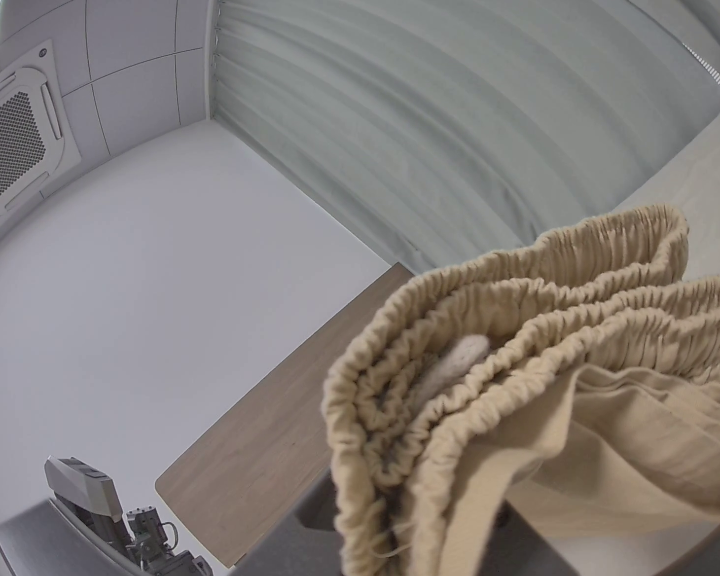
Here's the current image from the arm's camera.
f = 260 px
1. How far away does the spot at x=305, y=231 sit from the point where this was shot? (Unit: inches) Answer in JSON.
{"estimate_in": 56.3}
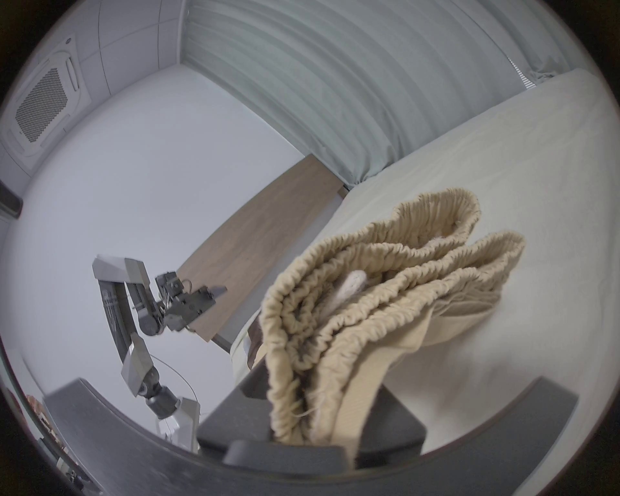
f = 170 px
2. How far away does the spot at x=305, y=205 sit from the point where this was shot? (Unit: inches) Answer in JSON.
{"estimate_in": 46.6}
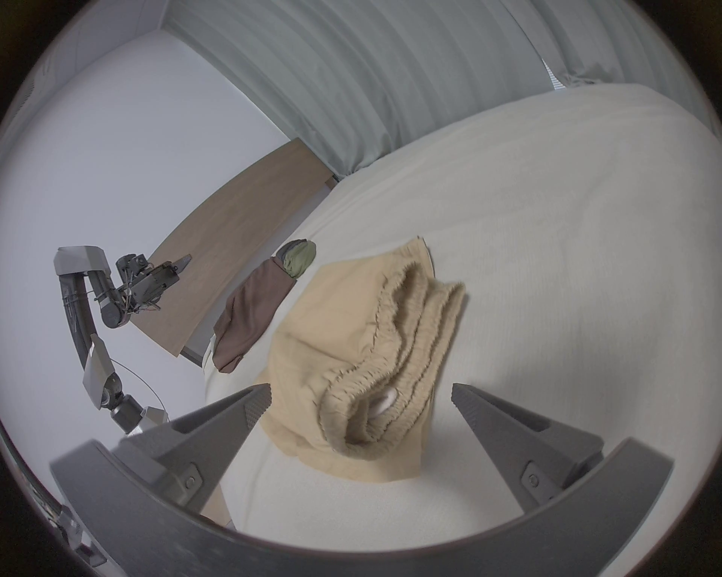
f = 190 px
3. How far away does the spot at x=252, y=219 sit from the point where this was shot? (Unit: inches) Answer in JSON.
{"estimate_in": 37.8}
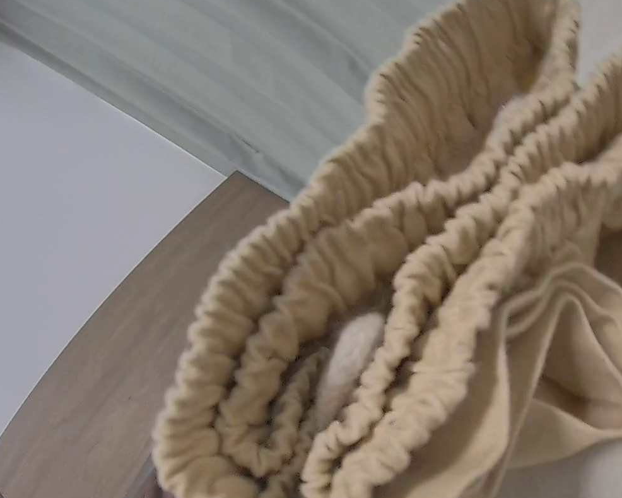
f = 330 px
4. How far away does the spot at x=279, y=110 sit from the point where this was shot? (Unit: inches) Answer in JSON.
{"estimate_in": 47.1}
